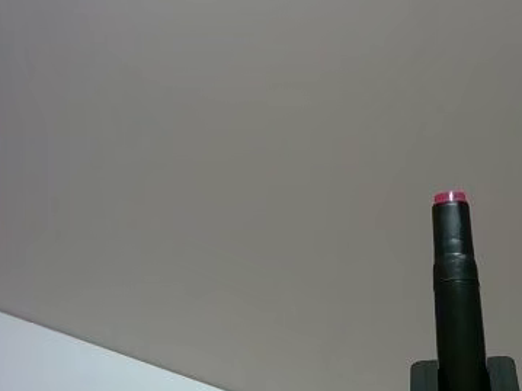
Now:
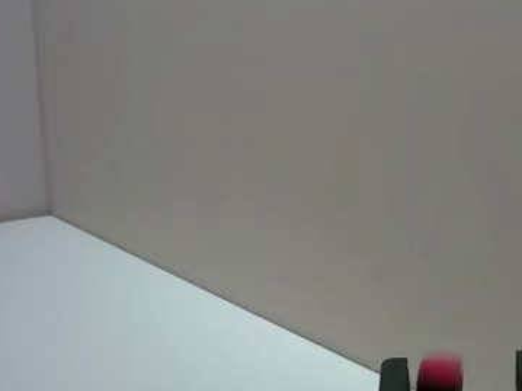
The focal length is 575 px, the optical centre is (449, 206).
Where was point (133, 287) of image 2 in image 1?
[60, 362]
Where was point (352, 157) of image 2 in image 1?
[264, 226]
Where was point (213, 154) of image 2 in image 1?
[132, 229]
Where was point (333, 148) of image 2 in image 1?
[246, 219]
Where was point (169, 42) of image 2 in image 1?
[81, 128]
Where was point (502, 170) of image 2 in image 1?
[393, 231]
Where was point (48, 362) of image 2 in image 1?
out of view
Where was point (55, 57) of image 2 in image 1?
out of view
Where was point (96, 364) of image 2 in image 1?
out of view
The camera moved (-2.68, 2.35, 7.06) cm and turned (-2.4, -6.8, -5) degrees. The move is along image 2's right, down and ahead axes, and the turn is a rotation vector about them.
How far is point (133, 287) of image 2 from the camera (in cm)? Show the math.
In image 1: (60, 362)
Lens distortion: too large to triangulate
Depth ≈ 58.1 cm
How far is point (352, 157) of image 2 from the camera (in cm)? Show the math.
In image 1: (264, 226)
Lens distortion: small
Without the rotation = (264, 226) rotated by (2.4, 6.8, 5) degrees = (337, 189)
Disparity in y = 189 - 157 = 32 px
Pixels from centre = 189 - 206 = -17 px
Depth = (focal length * move down - pixels from centre * move ahead) / disparity = (575 * 2.35 - (-17) * 7.06) / 32 = (1351.25 - (-120.02)) / 32 = 1471.27 / 32 = 46.0 cm
